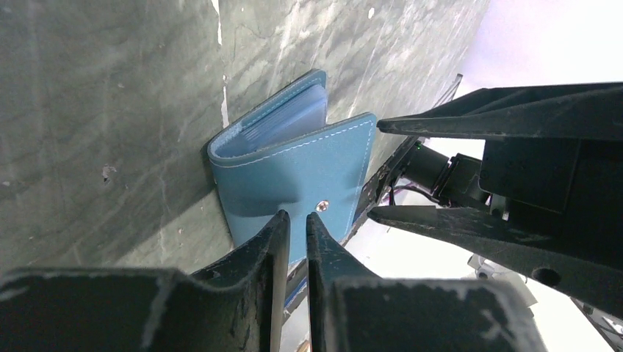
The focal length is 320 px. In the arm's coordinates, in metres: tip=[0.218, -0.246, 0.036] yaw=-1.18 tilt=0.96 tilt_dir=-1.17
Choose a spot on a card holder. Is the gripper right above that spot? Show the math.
Card holder: pixel (289, 160)
Spot straight below the gripper: (242, 181)
Error right in the image ≈ 0.003 m
Error up in the image ≈ 0.030 m
Image right, in the arm's axes = (cos(yaw), sin(yaw)) = (cos(-1.18), sin(-1.18)) = (0.381, -0.925)
Image up, in the arm's axes = (-sin(yaw), cos(yaw)) = (0.925, 0.381)
Move = error right × image right + error up × image up = 0.003 × (0.381, -0.925) + 0.030 × (0.925, 0.381) = (0.029, 0.009) m
New position = tip + move = (0.218, -0.246) + (0.029, 0.009) = (0.247, -0.237) m
Length of the move = √(0.029² + 0.009²) = 0.030 m
Lined up (within 0.02 m)? 0.030 ≥ 0.02, so no
